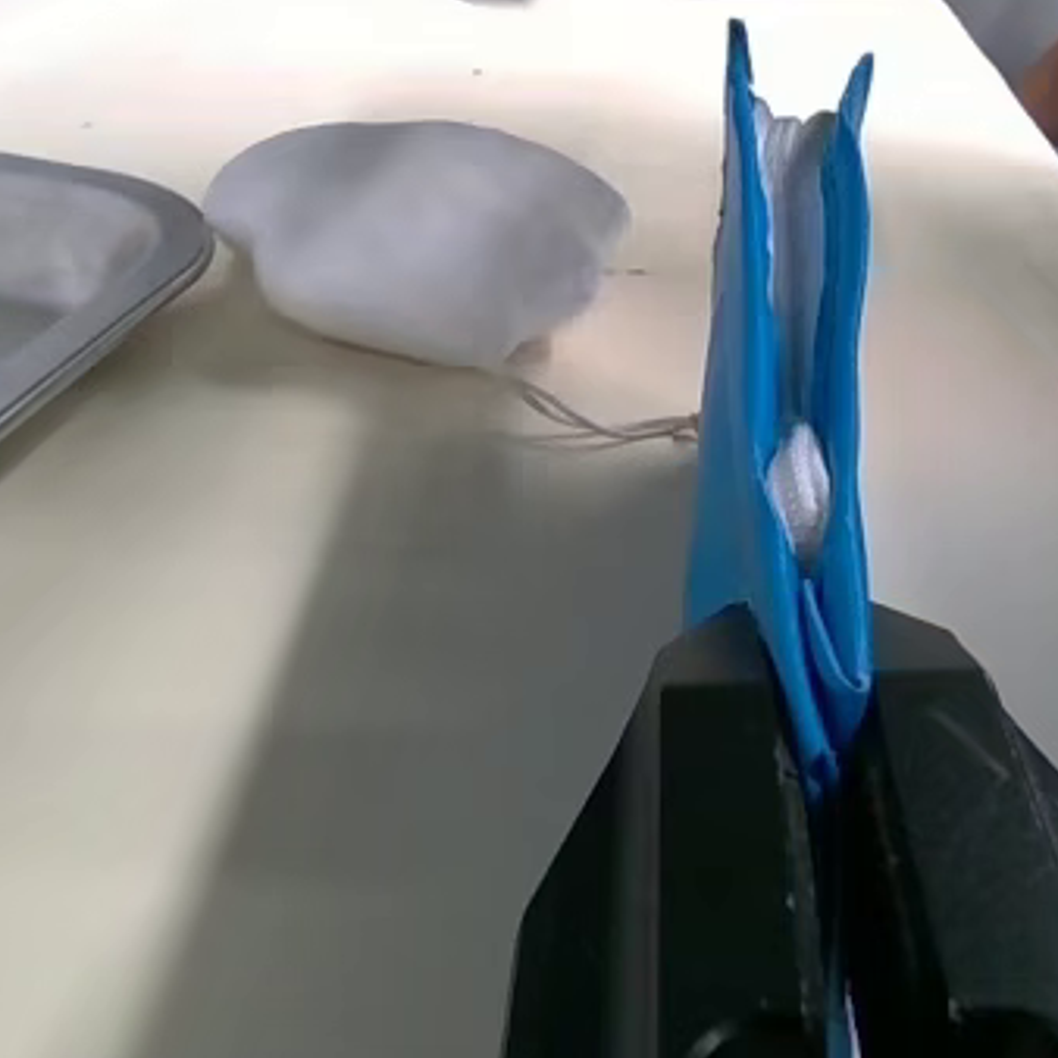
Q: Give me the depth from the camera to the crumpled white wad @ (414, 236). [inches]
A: 10.5
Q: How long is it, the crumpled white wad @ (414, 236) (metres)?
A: 0.092
